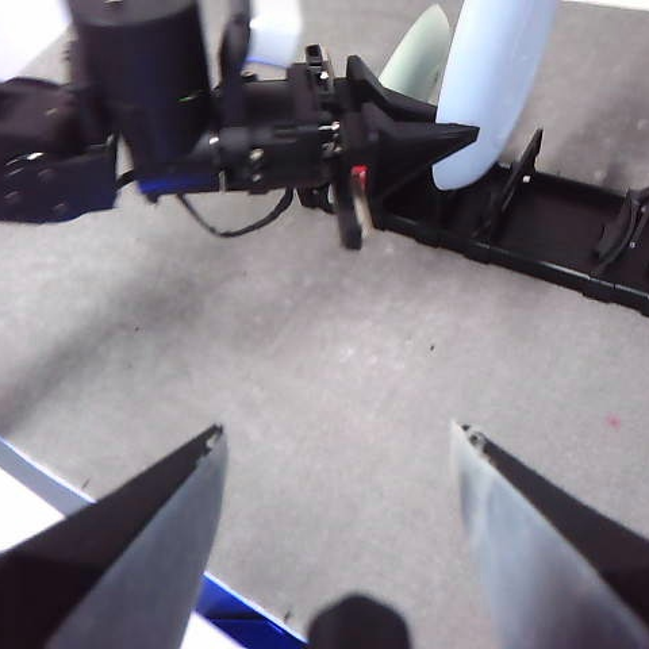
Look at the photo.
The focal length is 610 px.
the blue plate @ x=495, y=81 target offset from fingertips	right 8.9 cm, up 7.4 cm, forward 28.5 cm
